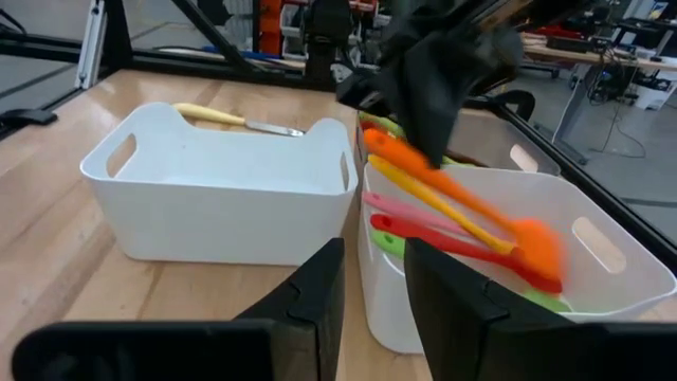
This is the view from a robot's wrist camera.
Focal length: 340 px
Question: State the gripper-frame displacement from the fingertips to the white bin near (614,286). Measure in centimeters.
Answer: right 19.3 cm, down 9.8 cm and forward 11.6 cm

